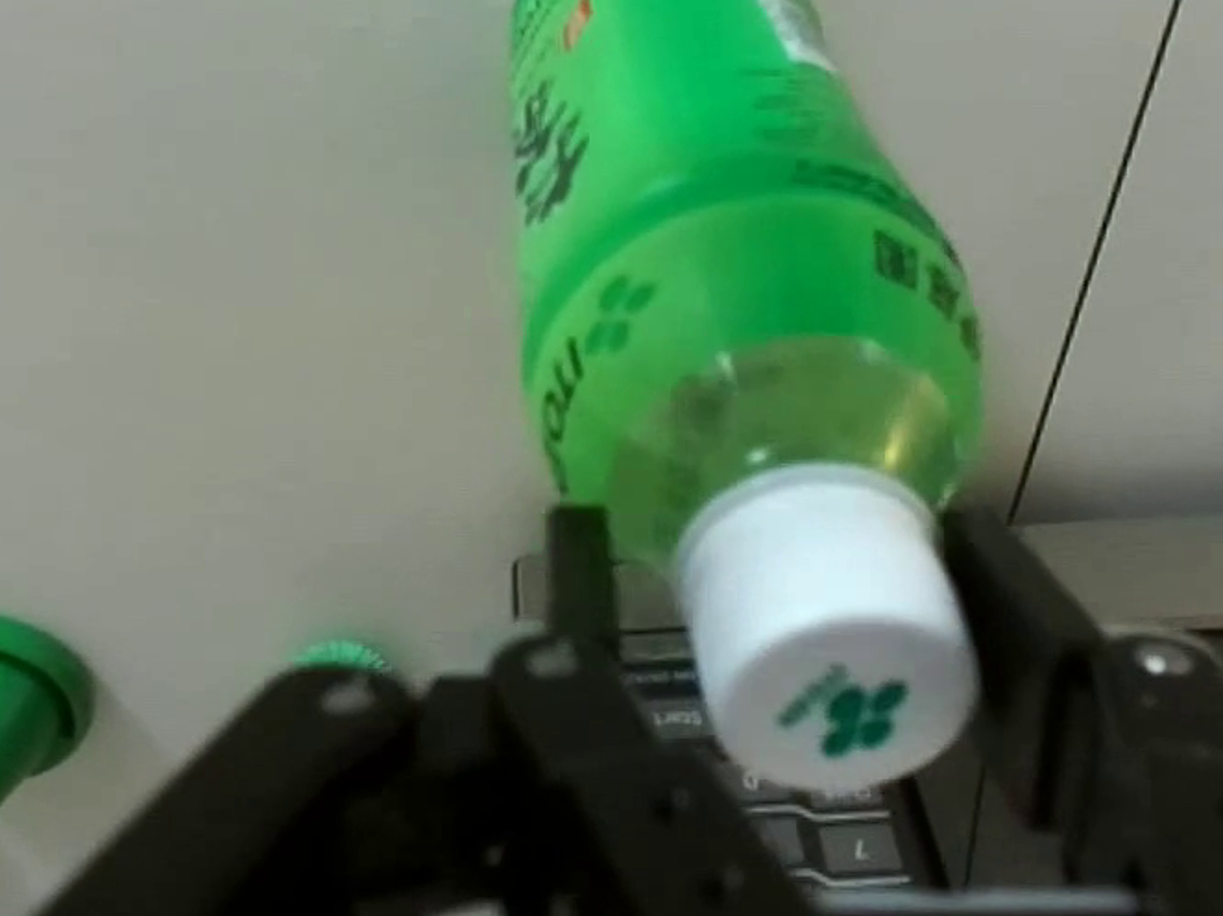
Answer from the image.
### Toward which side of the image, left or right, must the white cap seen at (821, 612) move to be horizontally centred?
left

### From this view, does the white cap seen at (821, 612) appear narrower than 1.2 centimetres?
no

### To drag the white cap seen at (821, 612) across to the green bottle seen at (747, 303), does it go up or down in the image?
up

